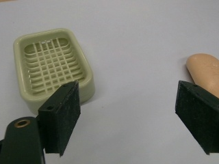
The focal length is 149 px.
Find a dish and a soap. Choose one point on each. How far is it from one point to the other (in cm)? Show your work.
Dish: at (51, 67), depth ≈ 21.3 cm
Soap: at (213, 78), depth ≈ 20.4 cm
Offset across the image ≈ 22.7 cm
Depth offset = 21.3 - 20.4 = 0.9 cm
Total distance = √(offset across the image² + depth offset²) = √(22.7² + 0.9²) = 22.7 cm
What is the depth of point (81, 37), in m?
0.27
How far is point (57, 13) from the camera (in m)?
0.31
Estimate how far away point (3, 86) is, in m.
0.20
